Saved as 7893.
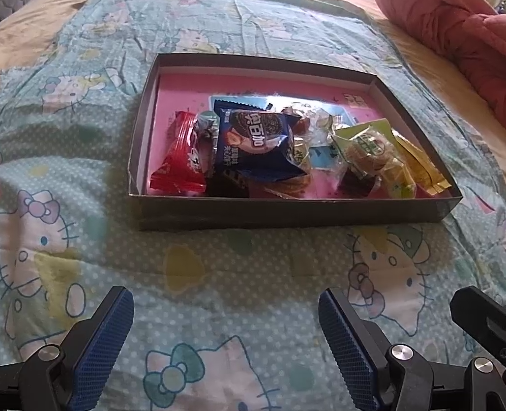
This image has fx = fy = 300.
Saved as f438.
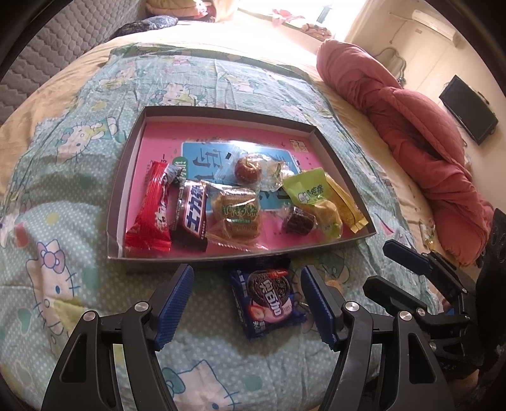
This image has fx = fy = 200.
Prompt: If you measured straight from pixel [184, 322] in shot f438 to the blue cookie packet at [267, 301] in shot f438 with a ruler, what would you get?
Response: The distance of pixel [184, 322] in shot f438 from the blue cookie packet at [267, 301] in shot f438 is about 0.072 metres.

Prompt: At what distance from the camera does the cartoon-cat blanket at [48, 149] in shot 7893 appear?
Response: The cartoon-cat blanket at [48, 149] in shot 7893 sits 0.238 metres from the camera.

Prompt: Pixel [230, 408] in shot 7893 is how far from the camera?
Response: The image puts pixel [230, 408] in shot 7893 at a depth of 0.139 metres.

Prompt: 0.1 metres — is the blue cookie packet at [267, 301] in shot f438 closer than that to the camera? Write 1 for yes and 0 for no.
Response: 0

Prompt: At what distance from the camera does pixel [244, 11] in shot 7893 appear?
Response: The camera's distance to pixel [244, 11] in shot 7893 comes out to 0.509 metres.

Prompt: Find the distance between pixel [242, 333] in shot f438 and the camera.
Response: Relative to the camera, pixel [242, 333] in shot f438 sits at a depth of 0.149 metres.

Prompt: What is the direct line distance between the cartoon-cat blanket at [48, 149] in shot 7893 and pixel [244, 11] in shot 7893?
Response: Measured point to point, the cartoon-cat blanket at [48, 149] in shot 7893 and pixel [244, 11] in shot 7893 are 0.463 metres apart.

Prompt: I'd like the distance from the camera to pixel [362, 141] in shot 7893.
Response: The camera is separated from pixel [362, 141] in shot 7893 by 0.229 metres.

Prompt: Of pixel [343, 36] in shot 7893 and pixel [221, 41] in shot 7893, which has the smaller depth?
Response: Of pixel [343, 36] in shot 7893 and pixel [221, 41] in shot 7893, the camera is closer to pixel [221, 41] in shot 7893.

